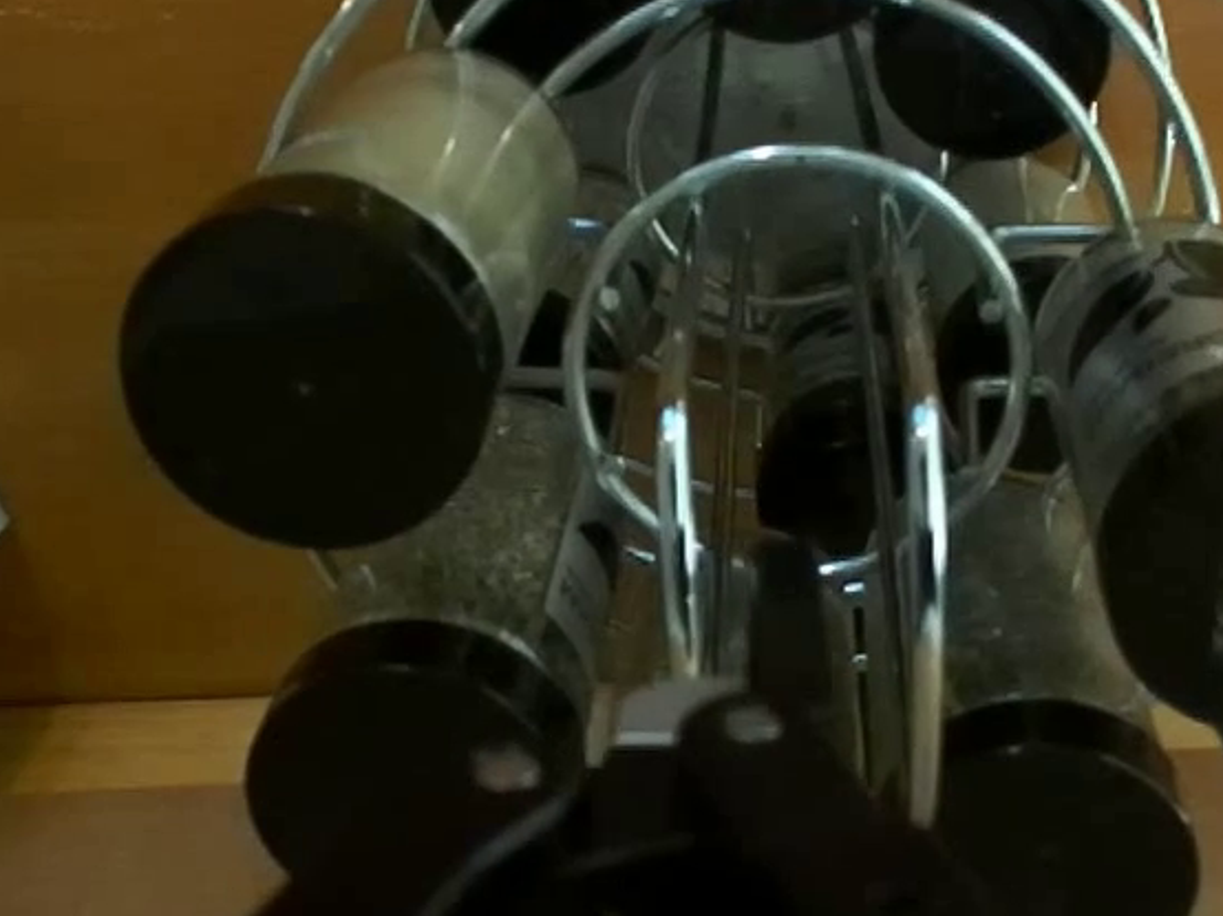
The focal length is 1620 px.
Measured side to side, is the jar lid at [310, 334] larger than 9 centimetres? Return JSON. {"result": false}
